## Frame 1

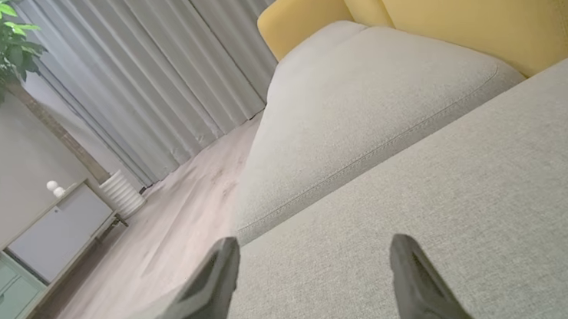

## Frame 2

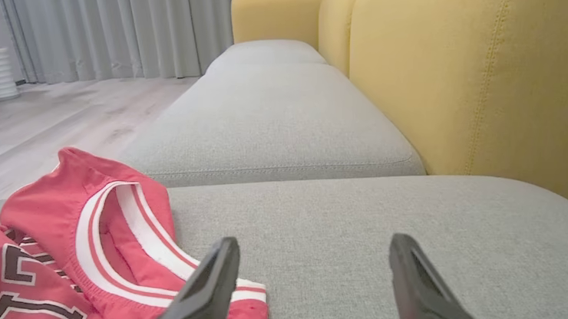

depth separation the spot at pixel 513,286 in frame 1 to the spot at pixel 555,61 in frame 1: 323 millimeters
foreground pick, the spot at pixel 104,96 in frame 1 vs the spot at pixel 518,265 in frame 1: The spot at pixel 518,265 in frame 1
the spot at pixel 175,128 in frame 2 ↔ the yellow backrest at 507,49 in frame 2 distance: 570 millimeters
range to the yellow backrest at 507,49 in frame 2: 529 millimeters
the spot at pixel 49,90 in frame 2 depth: 3416 millimeters
